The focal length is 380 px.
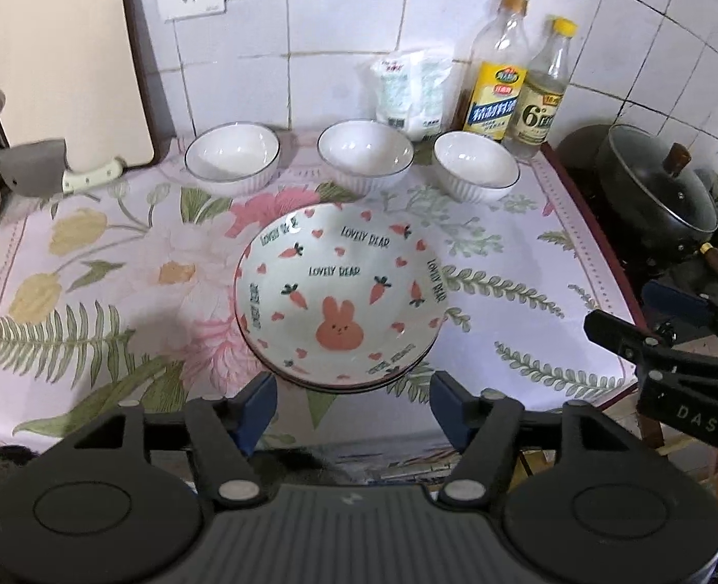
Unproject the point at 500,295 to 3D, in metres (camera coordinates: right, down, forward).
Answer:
(0.167, 0.004, 0.434)

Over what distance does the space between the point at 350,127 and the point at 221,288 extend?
0.273 metres

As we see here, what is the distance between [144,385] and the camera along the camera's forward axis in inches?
13.34

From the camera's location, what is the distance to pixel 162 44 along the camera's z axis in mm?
394

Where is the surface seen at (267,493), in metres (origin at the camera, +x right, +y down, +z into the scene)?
(-0.016, 0.036, 0.060)

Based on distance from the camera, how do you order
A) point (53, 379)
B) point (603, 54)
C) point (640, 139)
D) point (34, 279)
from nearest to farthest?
point (53, 379) → point (34, 279) → point (603, 54) → point (640, 139)

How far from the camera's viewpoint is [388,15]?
42.1 cm

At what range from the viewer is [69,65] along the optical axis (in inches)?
13.27

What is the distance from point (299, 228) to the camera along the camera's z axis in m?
0.409

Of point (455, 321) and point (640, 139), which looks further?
point (640, 139)

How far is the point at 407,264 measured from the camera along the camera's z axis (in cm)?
40.1

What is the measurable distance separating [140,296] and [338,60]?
16.12 inches

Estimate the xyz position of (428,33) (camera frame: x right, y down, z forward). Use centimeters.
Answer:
(10.1, -36.4, 44.7)

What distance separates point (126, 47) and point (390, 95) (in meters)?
0.371

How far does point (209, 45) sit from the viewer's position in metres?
0.416

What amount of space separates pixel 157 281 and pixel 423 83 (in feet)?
1.456

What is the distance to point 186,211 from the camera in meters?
0.459

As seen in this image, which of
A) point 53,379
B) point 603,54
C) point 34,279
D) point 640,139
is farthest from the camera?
point 640,139

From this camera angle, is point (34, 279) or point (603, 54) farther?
point (603, 54)

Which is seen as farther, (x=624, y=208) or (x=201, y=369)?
(x=624, y=208)

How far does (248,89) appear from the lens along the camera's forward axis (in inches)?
19.37

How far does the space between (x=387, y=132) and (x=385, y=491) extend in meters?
0.498

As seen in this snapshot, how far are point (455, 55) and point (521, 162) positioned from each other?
0.208 m
